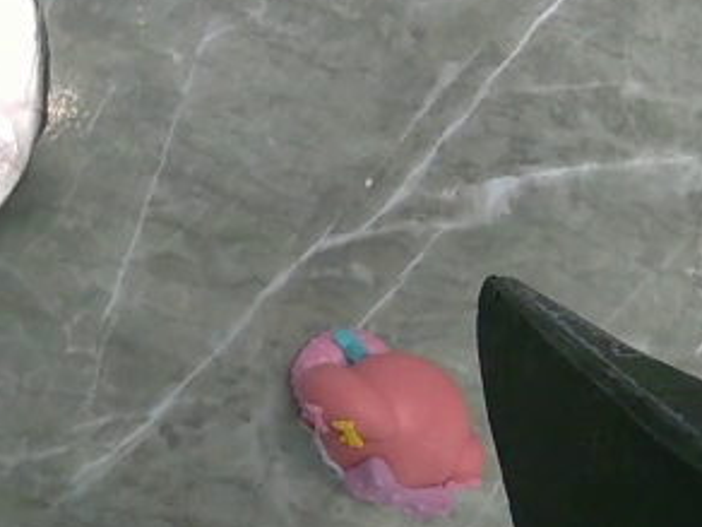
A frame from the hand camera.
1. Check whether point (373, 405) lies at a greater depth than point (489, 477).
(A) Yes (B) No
(B) No
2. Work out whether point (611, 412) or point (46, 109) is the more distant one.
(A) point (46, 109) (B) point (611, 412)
(A) point (46, 109)
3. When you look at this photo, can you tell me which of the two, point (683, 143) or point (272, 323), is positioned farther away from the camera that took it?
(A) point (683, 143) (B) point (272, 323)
(A) point (683, 143)
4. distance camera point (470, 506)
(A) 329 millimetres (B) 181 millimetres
(A) 329 millimetres
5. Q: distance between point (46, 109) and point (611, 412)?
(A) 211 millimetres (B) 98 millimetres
(A) 211 millimetres
